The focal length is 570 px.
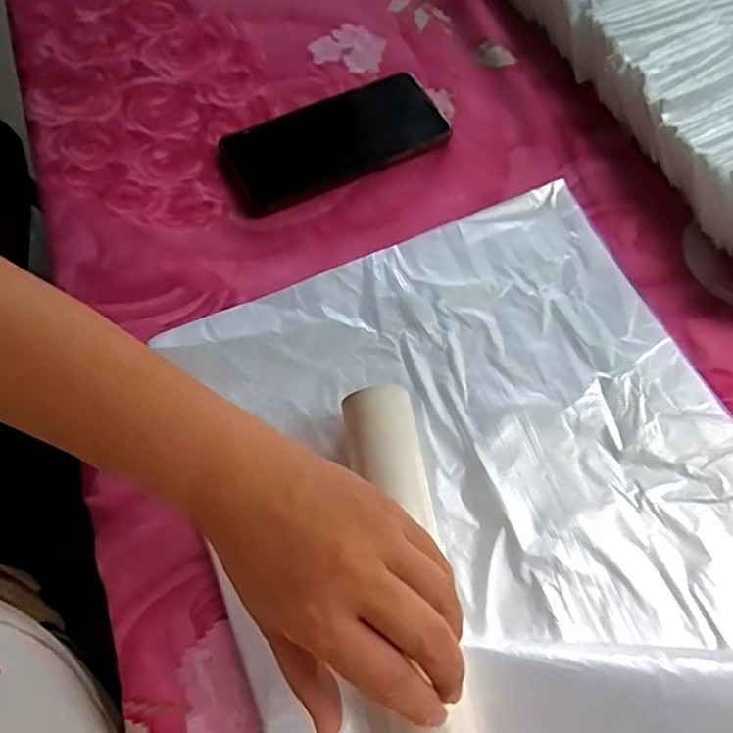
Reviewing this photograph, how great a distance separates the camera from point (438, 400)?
0.349 meters

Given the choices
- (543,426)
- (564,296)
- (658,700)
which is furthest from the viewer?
(564,296)

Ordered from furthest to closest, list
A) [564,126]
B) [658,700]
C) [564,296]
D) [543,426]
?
[564,126] > [564,296] > [543,426] > [658,700]

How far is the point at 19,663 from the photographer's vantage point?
0.996ft

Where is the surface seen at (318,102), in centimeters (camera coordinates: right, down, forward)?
(-3.7, -20.3, 44.2)

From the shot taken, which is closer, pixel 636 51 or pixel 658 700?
pixel 658 700

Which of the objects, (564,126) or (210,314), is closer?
(210,314)

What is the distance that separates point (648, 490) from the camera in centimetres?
32.7

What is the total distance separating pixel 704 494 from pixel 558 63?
1.131 feet

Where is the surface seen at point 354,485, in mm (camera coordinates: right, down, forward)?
(-5, 49, 238)

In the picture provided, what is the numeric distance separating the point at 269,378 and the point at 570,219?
23.2 cm

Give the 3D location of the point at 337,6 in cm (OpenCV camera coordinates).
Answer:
(-2.4, -30.4, 48.5)

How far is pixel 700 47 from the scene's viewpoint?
0.406 meters

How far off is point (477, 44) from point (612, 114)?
0.122 metres

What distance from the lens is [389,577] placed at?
21.2 cm

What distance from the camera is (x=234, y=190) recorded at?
418mm

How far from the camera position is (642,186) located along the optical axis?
417 millimetres

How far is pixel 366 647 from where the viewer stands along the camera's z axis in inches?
8.08

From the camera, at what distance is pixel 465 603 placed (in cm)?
30.5

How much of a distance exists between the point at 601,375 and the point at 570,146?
0.188 metres

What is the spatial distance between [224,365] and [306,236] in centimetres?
11.0

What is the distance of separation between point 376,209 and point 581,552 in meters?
0.259

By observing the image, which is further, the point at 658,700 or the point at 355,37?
the point at 355,37
